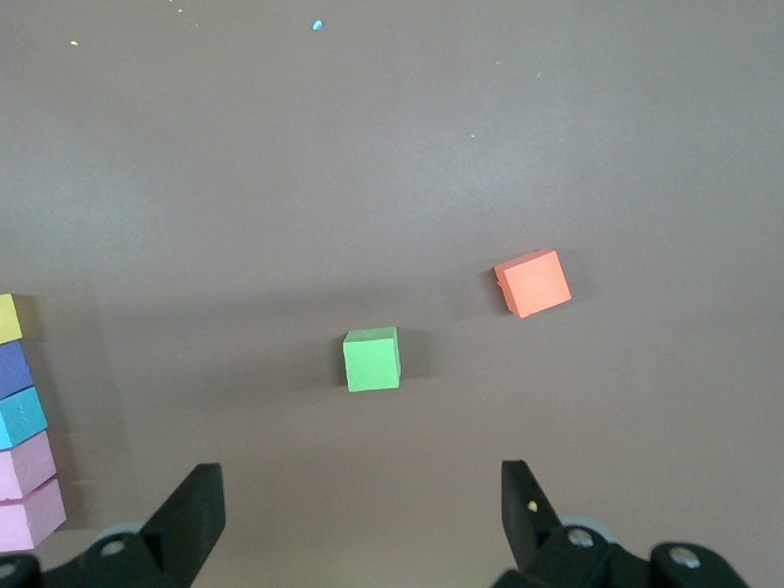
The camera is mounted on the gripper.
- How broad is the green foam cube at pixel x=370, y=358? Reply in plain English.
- About 6cm, judging by the image.
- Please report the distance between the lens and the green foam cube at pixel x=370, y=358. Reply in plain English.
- I'd estimate 55cm.
